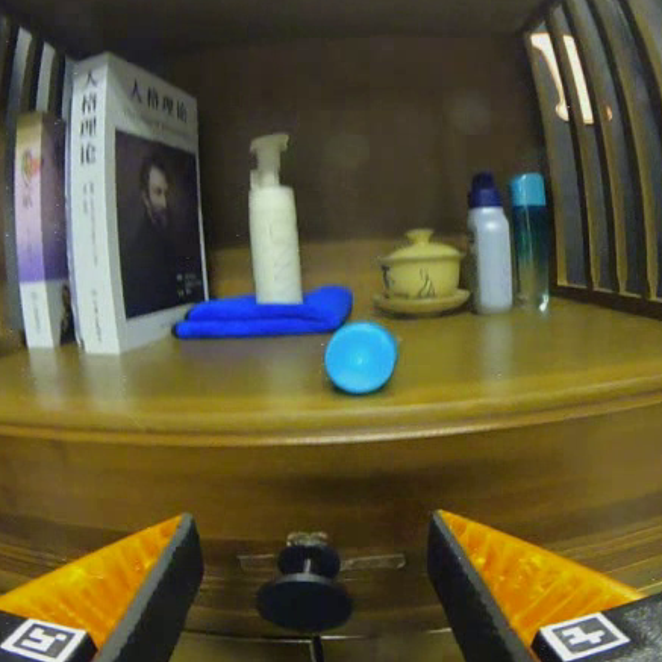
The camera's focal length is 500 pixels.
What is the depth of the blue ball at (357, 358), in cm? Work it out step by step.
Real span ≈ 3.3 cm
Endpoints: (323, 358), (397, 358)
Span in the image = 397 - 323 = 74 px
Depth = focal length * real span / span in the image = 500 * 3.3 / 74 = 22.3 cm
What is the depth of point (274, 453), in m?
0.192
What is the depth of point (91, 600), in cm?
9.1
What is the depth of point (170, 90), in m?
0.427
